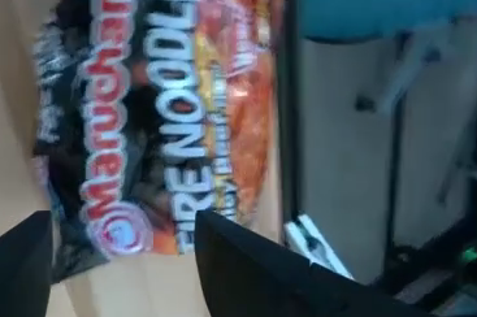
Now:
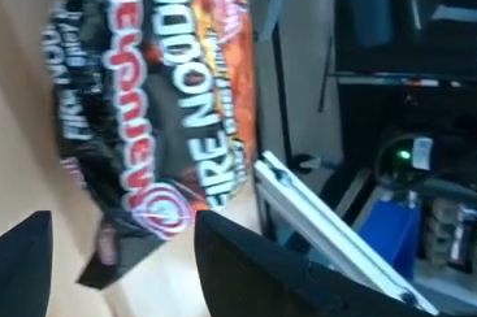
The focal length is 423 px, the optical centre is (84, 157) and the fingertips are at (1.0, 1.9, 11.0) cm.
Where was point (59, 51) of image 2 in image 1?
[44, 53]
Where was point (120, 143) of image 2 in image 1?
[84, 153]
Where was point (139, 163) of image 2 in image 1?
[103, 177]
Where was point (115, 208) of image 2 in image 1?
[71, 216]
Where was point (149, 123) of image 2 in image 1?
[123, 140]
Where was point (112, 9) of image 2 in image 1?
[96, 21]
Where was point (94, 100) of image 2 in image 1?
[71, 107]
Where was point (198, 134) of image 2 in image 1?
[178, 164]
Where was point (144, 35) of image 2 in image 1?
[132, 53]
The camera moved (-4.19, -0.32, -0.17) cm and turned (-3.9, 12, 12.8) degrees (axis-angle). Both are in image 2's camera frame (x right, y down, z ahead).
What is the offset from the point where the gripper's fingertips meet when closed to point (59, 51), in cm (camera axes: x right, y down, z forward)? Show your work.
In image 1: (44, 53)
Lens distortion: small
Without the rotation = (44, 53) rotated by (3.9, -12, -12.8) degrees = (-77, 39)
Shift in x = -77 - 59 = -136 px
Pixels from centre = -77 - 84 = -161 px
Depth = (focal length * move right - pixels from centre * move ahead) / shift = (423 * (-4.19) - (-161) * (-0.17)) / (-136) = (-1772.37 - 27.37) / (-136) = -1799.74 / (-136) = 13.2 cm
Right of the camera = (x - centre x) * depth / focal length = (59 - 84) * 13.2 / 423 = -0.8 cm
Down from the camera = (y - centre y) * depth / focal length = (51 - 157) * 13.2 / 423 = -3.3 cm
From the fingertips = (right, down, depth) - fingertips = (-0.8, -3.3, 13.2) - (1.0, 1.9, 11.0) = (-1.8, -5.2, 2.2) cm
Between the fingers? no
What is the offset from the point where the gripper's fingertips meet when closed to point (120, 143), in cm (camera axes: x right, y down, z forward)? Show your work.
In image 1: (84, 153)
Lens distortion: small
Without the rotation = (84, 153) rotated by (3.9, -12, -12.8) degrees = (-10, 134)
Shift in x = -10 - 120 = -130 px
Pixels from centre = -10 - 84 = -94 px
Depth = (focal length * move right - pixels from centre * move ahead) / shift = (423 * (-4.19) - (-94) * (-0.17)) / (-130) = (-1772.37 - 15.98) / (-130) = -1788.35 / (-130) = 13.8 cm
Right of the camera = (x - centre x) * depth / focal length = (120 - 84) * 13.8 / 423 = 1.2 cm
Down from the camera = (y - centre y) * depth / focal length = (143 - 157) * 13.8 / 423 = -0.5 cm
From the fingertips = (right, down, depth) - fingertips = (1.2, -0.5, 13.8) - (1.0, 1.9, 11.0) = (0.2, -2.4, 2.8) cm
Between the fingers? no
